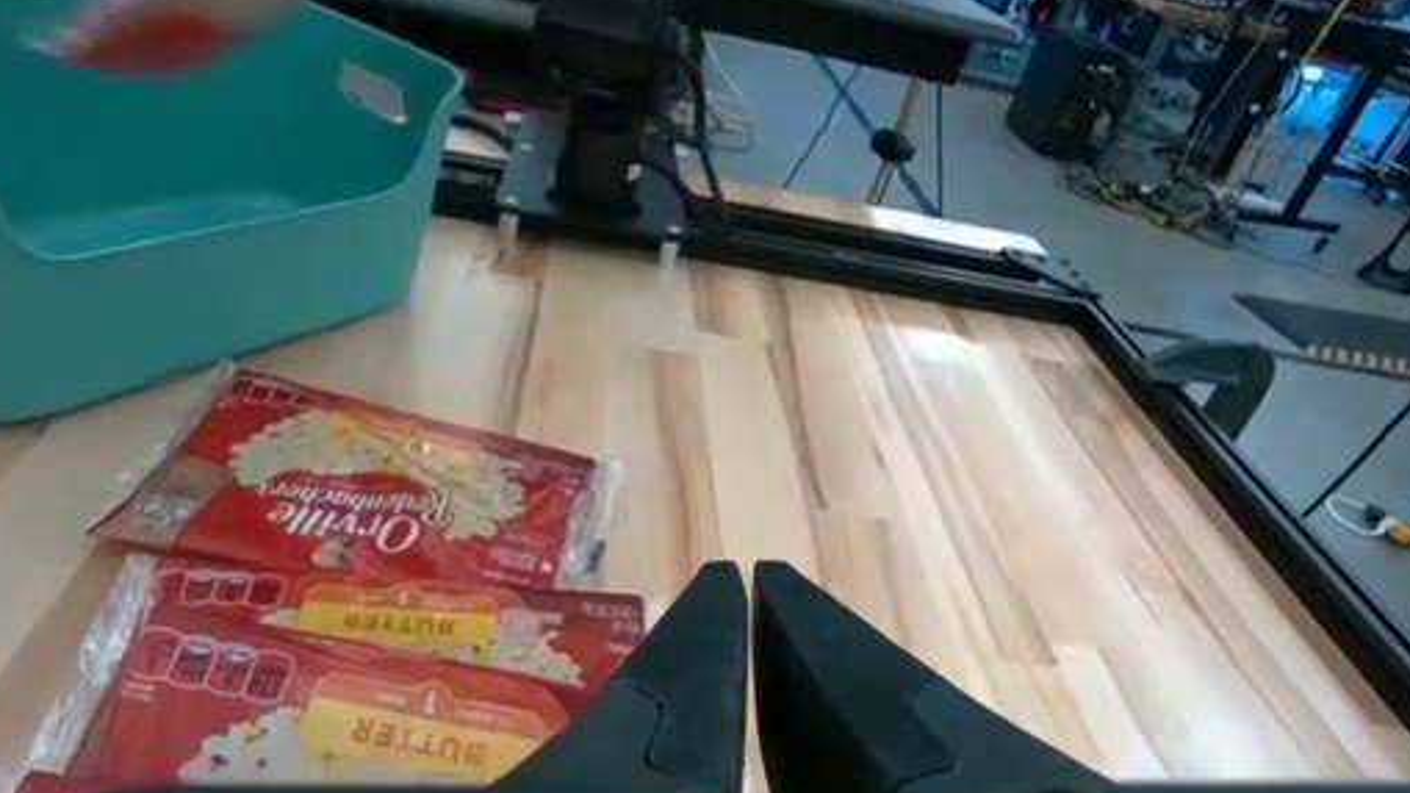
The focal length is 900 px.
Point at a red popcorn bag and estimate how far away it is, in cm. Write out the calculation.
Position in the image: (303, 481)
Endpoints: (164, 453), (604, 526)
Span in the image = √((604 - 164)² + (526 - 453)²) = 446 px
Actual span ≈ 17.2 cm
Distance from the camera = focal length · actual span / span in the image = 900 · 17.2 / 446 = 34.7 cm
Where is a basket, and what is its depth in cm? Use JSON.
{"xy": [76, 231], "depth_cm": 47.3}
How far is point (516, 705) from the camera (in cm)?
24.8
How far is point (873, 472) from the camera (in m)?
0.45
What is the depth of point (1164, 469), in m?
0.51
